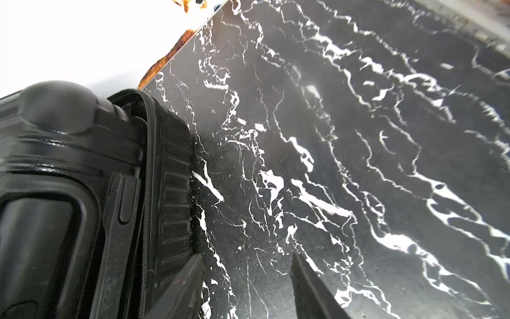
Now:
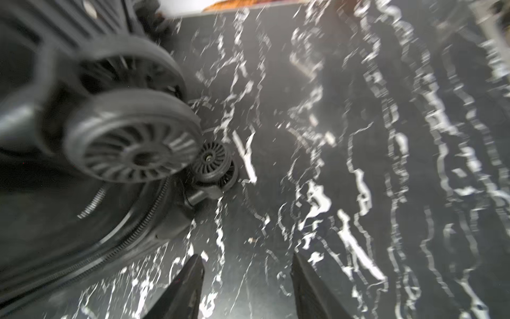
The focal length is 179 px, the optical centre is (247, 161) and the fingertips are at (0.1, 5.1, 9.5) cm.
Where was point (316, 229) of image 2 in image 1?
[282, 206]
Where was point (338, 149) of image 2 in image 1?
[269, 130]
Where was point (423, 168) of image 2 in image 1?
[339, 100]
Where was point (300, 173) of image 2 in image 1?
[251, 169]
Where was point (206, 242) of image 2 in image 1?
[211, 270]
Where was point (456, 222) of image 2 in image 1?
[386, 126]
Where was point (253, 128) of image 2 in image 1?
[203, 159]
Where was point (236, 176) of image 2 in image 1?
[206, 204]
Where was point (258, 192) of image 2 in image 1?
[228, 206]
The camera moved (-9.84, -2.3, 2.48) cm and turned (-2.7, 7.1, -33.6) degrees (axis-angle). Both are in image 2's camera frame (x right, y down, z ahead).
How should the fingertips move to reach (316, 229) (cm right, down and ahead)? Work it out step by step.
In image 1: (282, 206)
Lens distortion: small
Without the rotation = (282, 206) rotated by (2.7, -7.1, 33.6) degrees = (233, 203)
Parallax in x = 233 − 316 = -83 px
Pixels from centre = 233 − 247 = -14 px
Depth = (focal length × move right − pixels from centre × move ahead) / parallax = (179 × (-9.84) − (-14) × 2.48) / (-83) = (-1761.36 − (-34.72)) / (-83) = -1726.64 / (-83) = 20.8 cm
Right of the camera ≈ 8.0 cm
Down from the camera ≈ 7.3 cm
From the fingertips = (right, down, depth) − fingertips = (8.0, 7.3, 20.8) − (0.1, 5.1, 9.5) = (7.9, 2.2, 11.3) cm
Between the fingers? no
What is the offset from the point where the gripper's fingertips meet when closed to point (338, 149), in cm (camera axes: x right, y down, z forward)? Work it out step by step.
In image 1: (269, 130)
Lens distortion: small
Without the rotation = (269, 130) rotated by (2.7, -7.1, 33.6) degrees = (264, 133)
Parallax in x = 264 − 338 = -74 px
Pixels from centre = 264 − 247 = 17 px
Depth = (focal length × move right − pixels from centre × move ahead) / parallax = (179 × (-9.84) − 17 × 2.48) / (-74) = (-1761.36 − 42.16) / (-74) = -1803.52 / (-74) = 24.4 cm
Right of the camera = (x − centre x) × depth / focal length = (338 − 247) × 24.4 / 179 = 12.4 cm
Down from the camera = (y − centre y) × depth / focal length = (149 − 161) × 24.4 / 179 = -1.6 cm
From the fingertips = (right, down, depth) − fingertips = (12.4, -1.6, 24.4) − (0.1, 5.1, 9.5) = (12.3, -6.7, 14.9) cm
Between the fingers? no
